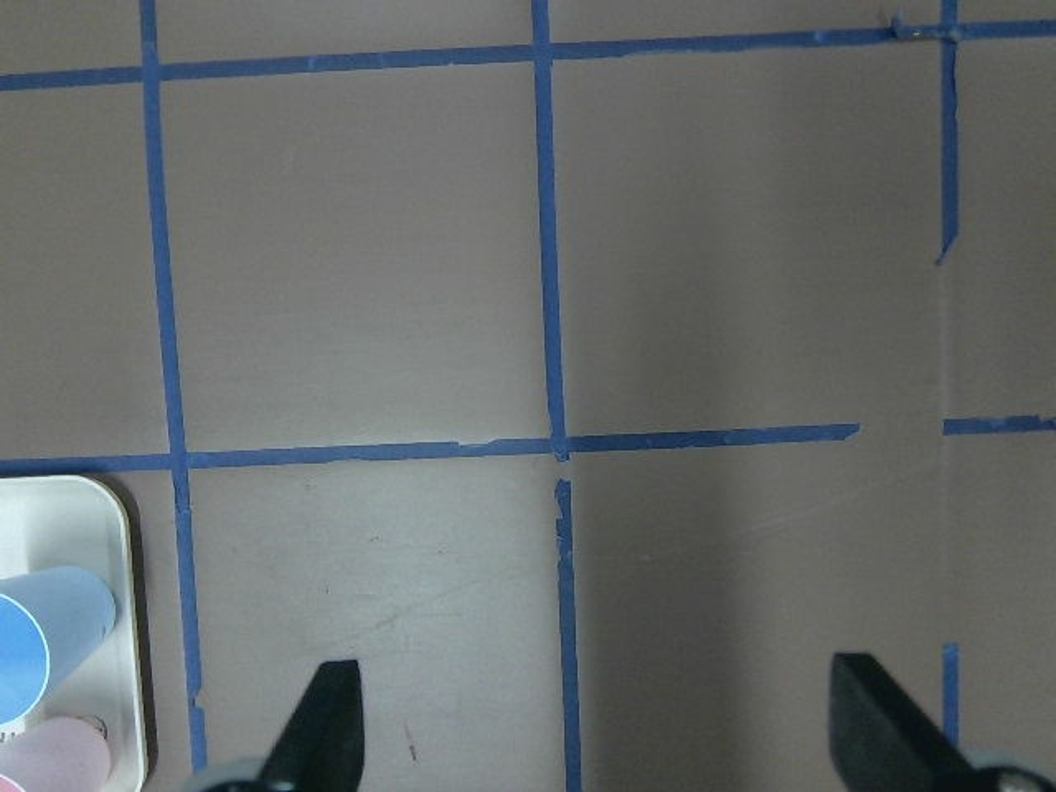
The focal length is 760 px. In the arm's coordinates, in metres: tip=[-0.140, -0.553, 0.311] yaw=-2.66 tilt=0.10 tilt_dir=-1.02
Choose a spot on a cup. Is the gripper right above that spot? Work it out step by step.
Cup: pixel (56, 611)
Going straight down, the gripper lands at: (560, 481)
Offset right in the picture ~ -0.283 m
Offset up in the picture ~ -0.060 m
Picture right, in the arm's axes = (cos(yaw), sin(yaw)) = (cos(-2.66), sin(-2.66)) = (-0.886, -0.463)
Picture up, in the arm's axes = (-sin(yaw), cos(yaw)) = (0.463, -0.886)
Move = offset right * picture right + offset up * picture up = -0.283 * (-0.886, -0.463) + (-0.060) * (0.463, -0.886) = (0.223, 0.184) m
Target = tip + move = (-0.140, -0.553) + (0.223, 0.184) = (0.083, -0.369) m
Distance to move = sqrt(0.223**2 + 0.184**2) = 0.289 m
Lined up (within 0.02 m)? 0.289 >= 0.02, so no
